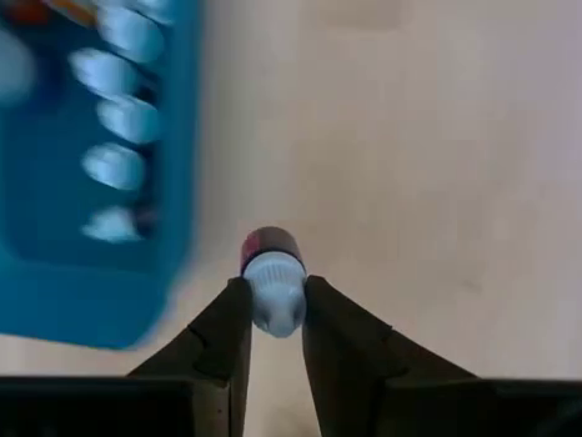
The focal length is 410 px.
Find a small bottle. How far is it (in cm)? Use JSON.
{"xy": [114, 164], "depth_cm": 17.9}
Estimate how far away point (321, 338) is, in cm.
8.2
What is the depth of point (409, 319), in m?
0.20
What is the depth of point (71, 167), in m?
0.21
